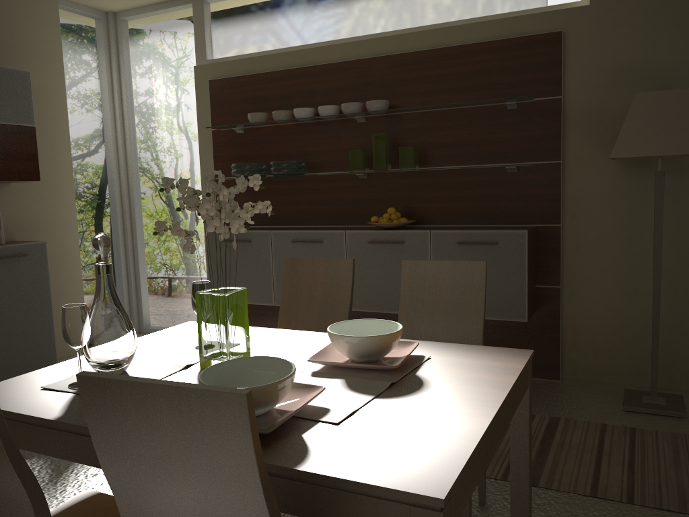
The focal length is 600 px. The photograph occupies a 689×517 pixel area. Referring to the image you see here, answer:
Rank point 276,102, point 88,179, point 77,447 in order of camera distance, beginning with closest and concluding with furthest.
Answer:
point 77,447 → point 276,102 → point 88,179

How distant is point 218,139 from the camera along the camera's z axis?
4.96m

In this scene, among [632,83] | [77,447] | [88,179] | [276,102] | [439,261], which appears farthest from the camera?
[88,179]

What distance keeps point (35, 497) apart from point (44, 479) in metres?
1.92

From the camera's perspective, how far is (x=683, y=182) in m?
3.57

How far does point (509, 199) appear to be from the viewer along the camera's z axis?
3.98 m

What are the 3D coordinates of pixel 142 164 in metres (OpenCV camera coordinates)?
(-1.88, -0.87, 5.56)

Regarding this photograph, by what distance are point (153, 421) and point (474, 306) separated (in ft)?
5.30

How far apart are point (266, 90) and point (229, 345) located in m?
3.38

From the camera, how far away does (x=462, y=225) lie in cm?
414

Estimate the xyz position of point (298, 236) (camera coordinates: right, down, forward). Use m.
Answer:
(-0.33, -0.16, 4.33)

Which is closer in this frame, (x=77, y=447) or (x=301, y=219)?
(x=77, y=447)

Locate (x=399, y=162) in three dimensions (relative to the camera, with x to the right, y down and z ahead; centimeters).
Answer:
(38, -66, 408)

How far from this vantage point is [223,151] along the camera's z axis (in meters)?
4.95

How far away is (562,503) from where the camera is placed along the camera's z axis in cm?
247

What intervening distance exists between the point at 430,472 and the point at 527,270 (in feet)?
8.92

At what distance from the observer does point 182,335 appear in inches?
90.0

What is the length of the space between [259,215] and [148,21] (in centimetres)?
211

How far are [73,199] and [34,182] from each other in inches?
15.0

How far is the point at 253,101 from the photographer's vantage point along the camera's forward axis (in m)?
4.77

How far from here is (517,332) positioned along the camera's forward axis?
13.3 ft

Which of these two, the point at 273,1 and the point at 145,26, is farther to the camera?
the point at 145,26
